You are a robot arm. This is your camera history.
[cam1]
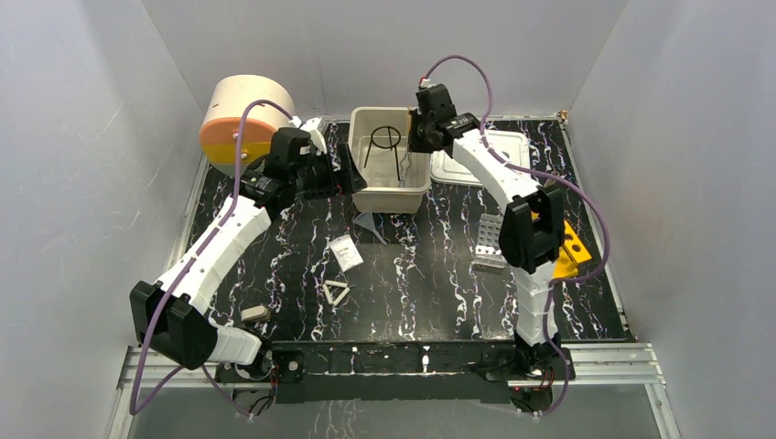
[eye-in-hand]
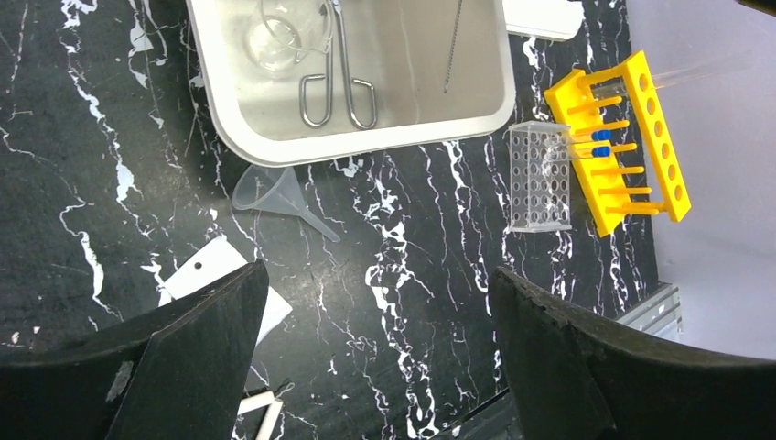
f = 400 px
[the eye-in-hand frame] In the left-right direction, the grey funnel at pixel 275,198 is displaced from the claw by 9.2 cm to the left.
